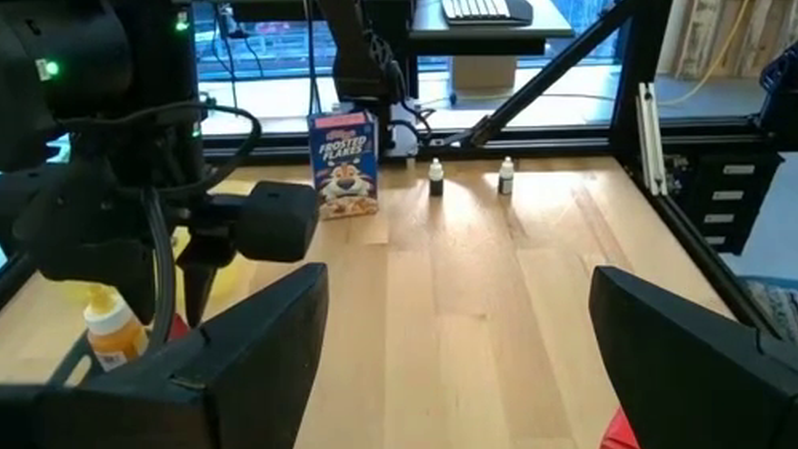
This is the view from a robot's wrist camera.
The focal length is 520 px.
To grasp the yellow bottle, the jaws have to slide left.
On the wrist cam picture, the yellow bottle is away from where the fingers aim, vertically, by 168 mm down.
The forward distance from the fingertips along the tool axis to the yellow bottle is 217 mm.
